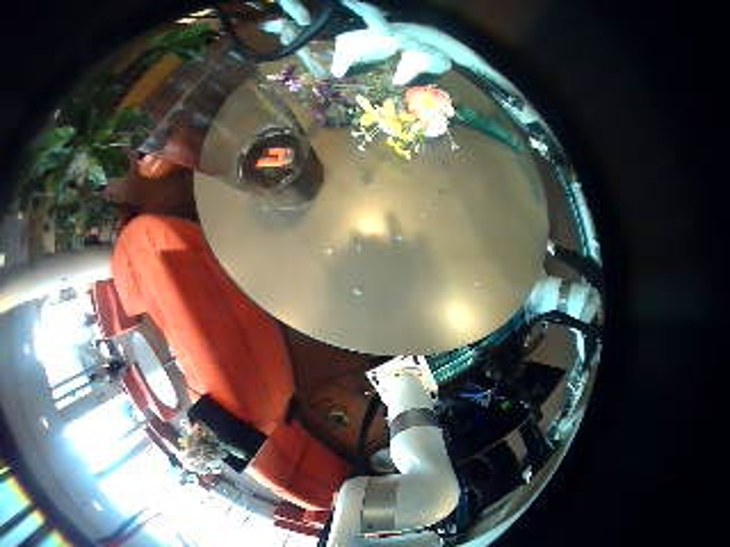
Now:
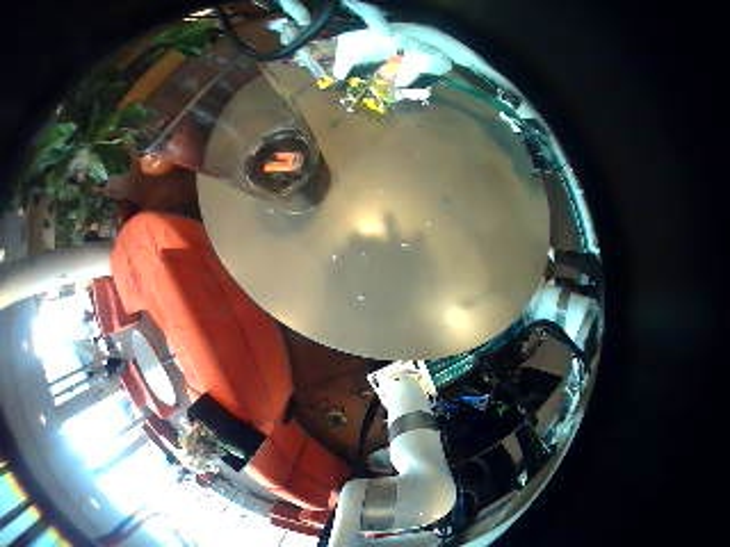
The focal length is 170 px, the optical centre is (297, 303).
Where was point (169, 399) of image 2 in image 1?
[171, 402]
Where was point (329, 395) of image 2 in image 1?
[330, 395]
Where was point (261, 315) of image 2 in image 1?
[261, 315]
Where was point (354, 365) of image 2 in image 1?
[354, 365]
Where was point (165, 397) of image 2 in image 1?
[167, 399]
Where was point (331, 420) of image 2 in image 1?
[333, 420]
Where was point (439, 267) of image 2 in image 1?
[437, 261]
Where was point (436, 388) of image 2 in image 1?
[438, 384]
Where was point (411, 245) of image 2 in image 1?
[408, 239]
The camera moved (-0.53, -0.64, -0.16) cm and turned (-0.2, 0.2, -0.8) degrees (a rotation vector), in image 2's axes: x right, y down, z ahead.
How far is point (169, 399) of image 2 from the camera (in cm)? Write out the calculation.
Same point in image 1: (171, 402)
Lens distortion: too large to triangulate
Depth by eye ≈ 130.6 cm
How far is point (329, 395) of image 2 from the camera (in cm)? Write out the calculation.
Same point in image 1: (330, 395)
Lens distortion: too large to triangulate
Depth by eye ≈ 119.5 cm
